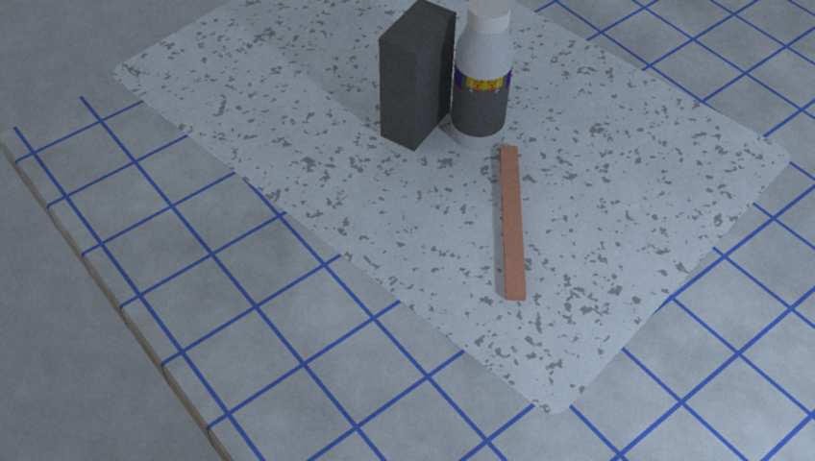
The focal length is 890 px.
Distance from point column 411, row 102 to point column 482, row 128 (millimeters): 61
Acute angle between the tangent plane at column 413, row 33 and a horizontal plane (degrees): 0
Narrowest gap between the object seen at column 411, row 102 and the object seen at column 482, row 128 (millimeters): 8
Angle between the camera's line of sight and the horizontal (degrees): 51
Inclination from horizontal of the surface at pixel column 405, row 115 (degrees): 90
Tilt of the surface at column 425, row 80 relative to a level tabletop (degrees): 90
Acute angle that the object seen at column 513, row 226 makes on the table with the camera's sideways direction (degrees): 88
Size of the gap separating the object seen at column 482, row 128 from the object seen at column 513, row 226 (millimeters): 6
